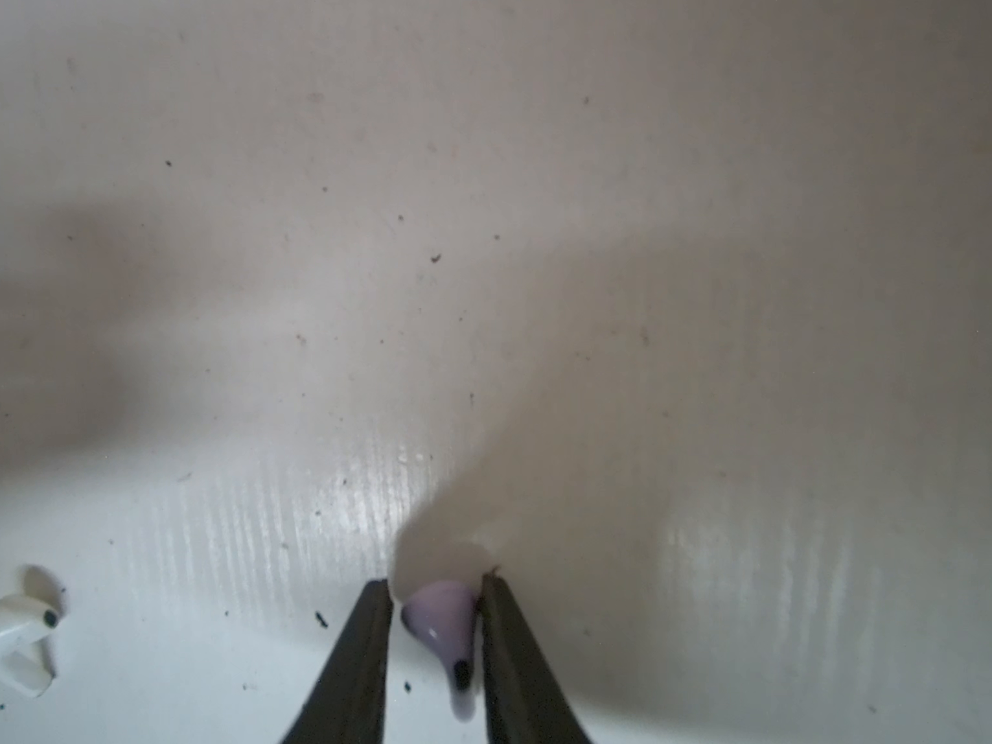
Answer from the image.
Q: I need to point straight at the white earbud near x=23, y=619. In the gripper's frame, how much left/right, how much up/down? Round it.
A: 4 in left; 1 in down
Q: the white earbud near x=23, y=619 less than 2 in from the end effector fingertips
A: Nope
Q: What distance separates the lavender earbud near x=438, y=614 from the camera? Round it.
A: 4 in
